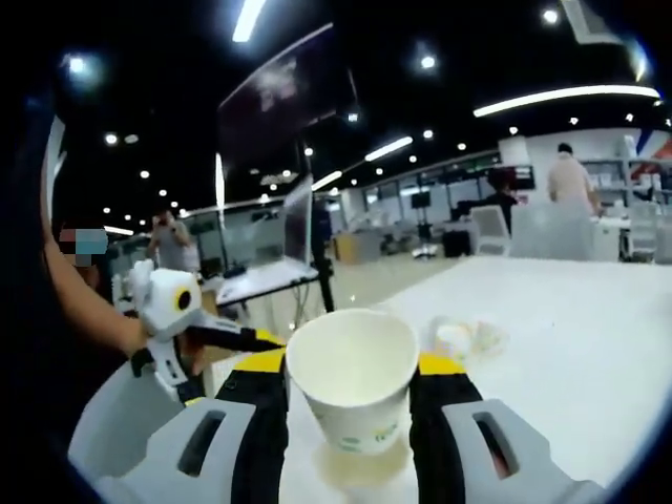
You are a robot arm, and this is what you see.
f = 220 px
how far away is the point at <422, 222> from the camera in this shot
17.7 feet.
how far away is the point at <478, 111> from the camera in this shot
8.1 feet.
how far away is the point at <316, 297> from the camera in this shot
11.1 feet.
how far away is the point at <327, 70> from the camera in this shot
1.4 feet.
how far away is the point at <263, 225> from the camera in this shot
19.2 feet.
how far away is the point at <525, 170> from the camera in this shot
6.7 feet.
